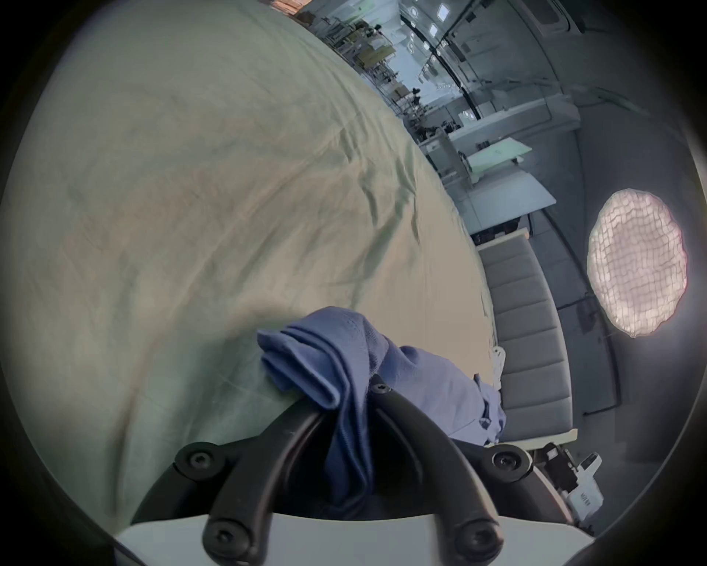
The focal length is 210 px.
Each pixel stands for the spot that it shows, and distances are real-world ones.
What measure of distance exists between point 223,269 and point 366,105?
0.516 m

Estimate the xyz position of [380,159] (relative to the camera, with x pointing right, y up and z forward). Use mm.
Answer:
(43, 200, 299)

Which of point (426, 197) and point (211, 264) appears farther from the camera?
point (426, 197)

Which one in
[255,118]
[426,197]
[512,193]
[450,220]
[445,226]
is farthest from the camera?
[512,193]

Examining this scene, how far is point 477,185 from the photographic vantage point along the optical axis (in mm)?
3172

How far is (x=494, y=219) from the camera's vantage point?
8.031ft

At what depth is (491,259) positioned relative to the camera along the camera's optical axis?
1.101 metres

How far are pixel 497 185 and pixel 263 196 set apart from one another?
3.979 m

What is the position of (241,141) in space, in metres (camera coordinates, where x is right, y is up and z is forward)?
(-0.078, 0.098, 0.109)

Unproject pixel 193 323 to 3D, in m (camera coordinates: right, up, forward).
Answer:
(-0.070, -0.017, 0.073)

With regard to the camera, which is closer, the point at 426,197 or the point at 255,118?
the point at 255,118

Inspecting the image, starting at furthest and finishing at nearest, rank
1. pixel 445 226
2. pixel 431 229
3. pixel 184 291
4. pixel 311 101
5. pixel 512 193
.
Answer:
pixel 512 193
pixel 445 226
pixel 431 229
pixel 311 101
pixel 184 291

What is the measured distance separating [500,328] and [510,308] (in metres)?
0.118

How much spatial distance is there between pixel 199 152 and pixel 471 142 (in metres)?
6.378

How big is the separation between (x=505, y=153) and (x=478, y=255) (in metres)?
3.444

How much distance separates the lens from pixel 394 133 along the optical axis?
18.88 inches

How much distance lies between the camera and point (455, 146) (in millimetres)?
4397

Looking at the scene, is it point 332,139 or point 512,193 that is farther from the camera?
point 512,193

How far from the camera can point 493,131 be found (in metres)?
3.733

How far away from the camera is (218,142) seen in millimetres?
95

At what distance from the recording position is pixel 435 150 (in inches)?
187.17

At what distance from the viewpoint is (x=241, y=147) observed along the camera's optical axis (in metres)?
0.109

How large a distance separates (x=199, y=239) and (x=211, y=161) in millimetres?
52
